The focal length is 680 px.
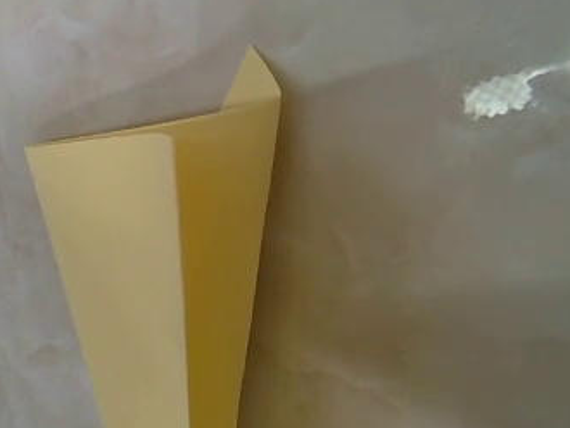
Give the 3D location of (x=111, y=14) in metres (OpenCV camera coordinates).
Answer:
(-0.033, -0.038, 0.130)

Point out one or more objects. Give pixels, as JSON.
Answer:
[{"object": "paper", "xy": [173, 306]}]

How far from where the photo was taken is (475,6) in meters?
0.088

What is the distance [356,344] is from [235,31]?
54 mm

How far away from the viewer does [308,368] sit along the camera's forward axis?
121 mm

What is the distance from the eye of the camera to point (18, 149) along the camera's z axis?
0.165 meters

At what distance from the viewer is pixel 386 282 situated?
106 mm

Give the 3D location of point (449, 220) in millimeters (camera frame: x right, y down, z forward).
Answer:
(22, 1, 97)

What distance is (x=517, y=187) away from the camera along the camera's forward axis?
0.090 m

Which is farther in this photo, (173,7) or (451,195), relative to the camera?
(173,7)

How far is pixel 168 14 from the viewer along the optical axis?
4.75 inches

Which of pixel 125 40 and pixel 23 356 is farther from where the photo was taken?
pixel 23 356

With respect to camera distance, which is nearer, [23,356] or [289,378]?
[289,378]

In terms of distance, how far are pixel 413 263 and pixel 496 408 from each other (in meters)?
0.023

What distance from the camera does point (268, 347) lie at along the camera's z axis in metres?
0.126

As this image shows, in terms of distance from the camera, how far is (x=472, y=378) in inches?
3.96

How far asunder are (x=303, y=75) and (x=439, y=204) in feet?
0.093
